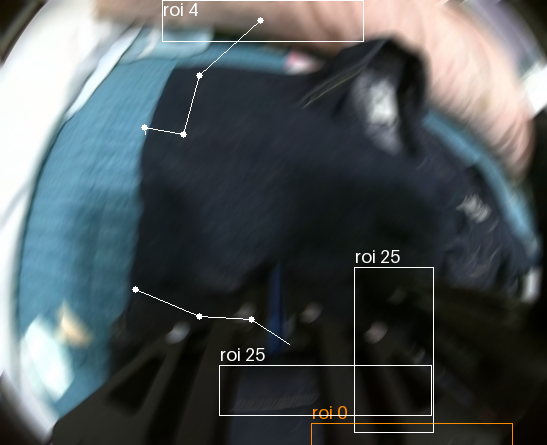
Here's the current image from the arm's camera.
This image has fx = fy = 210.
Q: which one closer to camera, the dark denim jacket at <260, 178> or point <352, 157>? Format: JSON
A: {"value": "dark denim jacket at <260, 178>"}
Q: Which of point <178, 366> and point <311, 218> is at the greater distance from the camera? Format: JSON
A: {"value": "point <311, 218>"}
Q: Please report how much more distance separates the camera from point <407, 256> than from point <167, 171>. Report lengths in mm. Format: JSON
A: {"value_mm": 27}
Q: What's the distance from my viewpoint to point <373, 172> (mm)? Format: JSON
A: {"value_mm": 156}
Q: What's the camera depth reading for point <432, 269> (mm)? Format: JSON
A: {"value_mm": 150}
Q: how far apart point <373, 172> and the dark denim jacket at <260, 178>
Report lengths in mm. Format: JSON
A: {"value_mm": 94}
